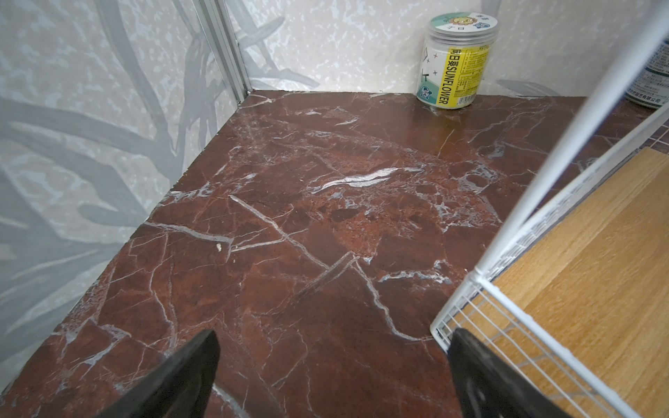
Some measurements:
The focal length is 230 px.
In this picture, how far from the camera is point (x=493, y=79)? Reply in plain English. It's 35.8cm away.
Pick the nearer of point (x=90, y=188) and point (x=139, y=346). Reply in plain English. I'd say point (x=139, y=346).
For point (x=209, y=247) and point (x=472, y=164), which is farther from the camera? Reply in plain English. Point (x=472, y=164) is further away.
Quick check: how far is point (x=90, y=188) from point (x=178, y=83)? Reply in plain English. Around 17.3cm, point to point.
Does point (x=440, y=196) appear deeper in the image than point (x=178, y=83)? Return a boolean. False
